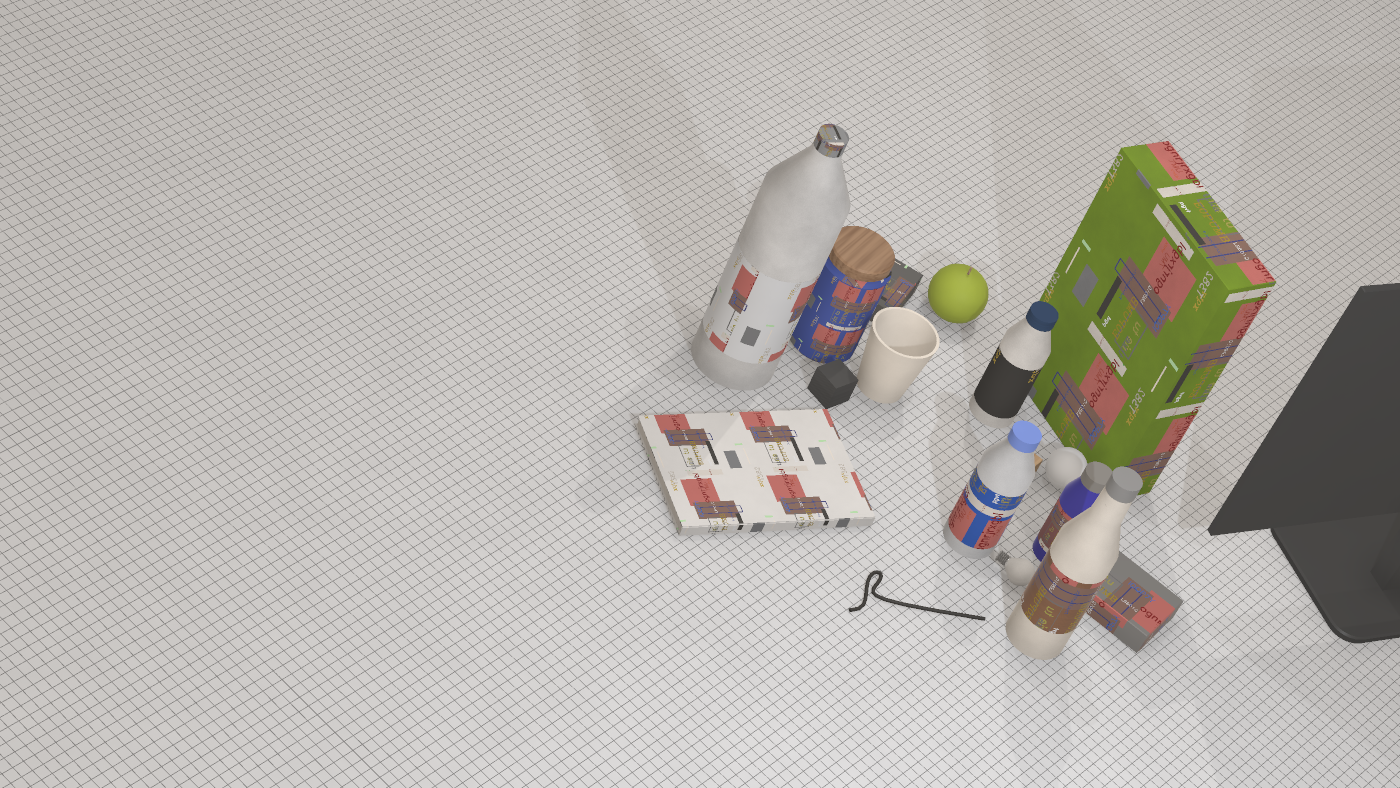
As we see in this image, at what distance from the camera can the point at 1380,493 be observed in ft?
10.759

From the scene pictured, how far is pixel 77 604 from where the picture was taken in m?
2.863

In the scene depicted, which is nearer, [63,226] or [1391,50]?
[63,226]

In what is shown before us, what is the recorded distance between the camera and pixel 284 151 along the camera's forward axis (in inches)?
131.49

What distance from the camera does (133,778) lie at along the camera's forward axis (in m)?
2.756

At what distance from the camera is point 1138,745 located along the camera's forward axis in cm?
313.8

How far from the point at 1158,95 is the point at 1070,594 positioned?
0.950 m

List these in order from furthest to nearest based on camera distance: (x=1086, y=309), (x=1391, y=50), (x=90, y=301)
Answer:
1. (x=1391, y=50)
2. (x=1086, y=309)
3. (x=90, y=301)

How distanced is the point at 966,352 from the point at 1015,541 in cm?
25.9

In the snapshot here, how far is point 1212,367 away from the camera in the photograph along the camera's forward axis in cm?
324.6

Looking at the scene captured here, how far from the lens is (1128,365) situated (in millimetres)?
3288

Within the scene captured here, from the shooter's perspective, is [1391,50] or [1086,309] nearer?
[1086,309]

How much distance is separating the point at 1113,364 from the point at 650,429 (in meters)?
0.476

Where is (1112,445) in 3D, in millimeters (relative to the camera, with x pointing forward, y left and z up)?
(3329, -415, -52)

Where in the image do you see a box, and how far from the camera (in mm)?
[1145,313], 3254 mm

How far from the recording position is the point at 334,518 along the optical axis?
3.022 metres

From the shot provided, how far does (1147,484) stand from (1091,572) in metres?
0.307

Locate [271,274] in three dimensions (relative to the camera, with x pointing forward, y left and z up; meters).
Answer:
(3.214, 0.416, 0.116)
